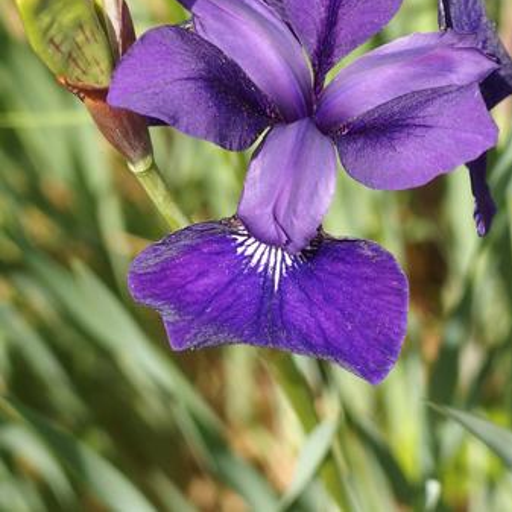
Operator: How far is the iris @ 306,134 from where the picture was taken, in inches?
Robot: 12.4 in
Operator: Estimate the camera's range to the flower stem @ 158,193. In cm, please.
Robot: 30.6 cm
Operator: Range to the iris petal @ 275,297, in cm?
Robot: 30.0 cm
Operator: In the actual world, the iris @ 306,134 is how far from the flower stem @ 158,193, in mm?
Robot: 30 mm
